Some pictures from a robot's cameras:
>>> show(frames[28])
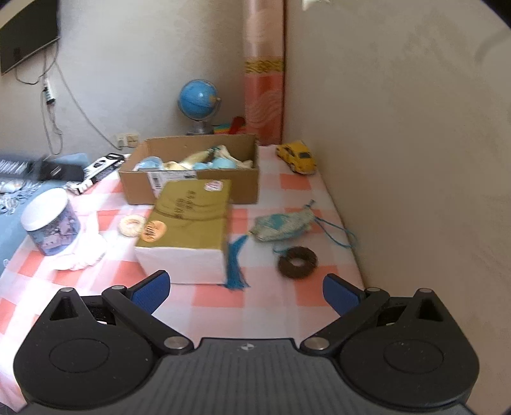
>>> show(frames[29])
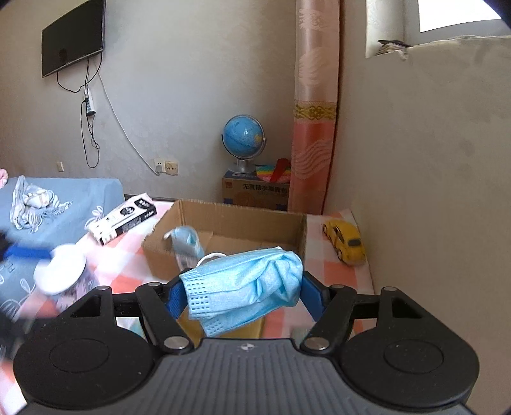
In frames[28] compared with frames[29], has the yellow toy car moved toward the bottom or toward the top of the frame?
Toward the top.
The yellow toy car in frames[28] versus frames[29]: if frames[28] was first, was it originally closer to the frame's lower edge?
No.
